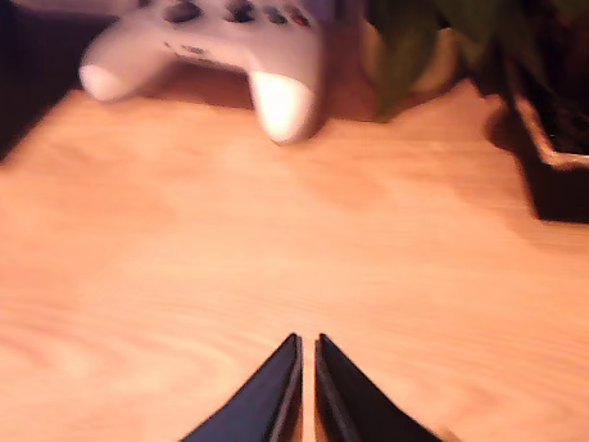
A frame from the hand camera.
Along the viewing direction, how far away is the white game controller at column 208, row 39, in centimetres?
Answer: approx. 37.3 cm
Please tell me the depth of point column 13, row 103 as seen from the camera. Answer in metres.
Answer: approx. 0.397 m
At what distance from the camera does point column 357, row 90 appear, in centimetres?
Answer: approx. 40.1 cm
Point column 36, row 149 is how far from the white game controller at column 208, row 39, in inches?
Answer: approx. 5.0 in
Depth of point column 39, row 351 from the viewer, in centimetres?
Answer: approx. 25.7 cm
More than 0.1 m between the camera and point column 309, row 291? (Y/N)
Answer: Y
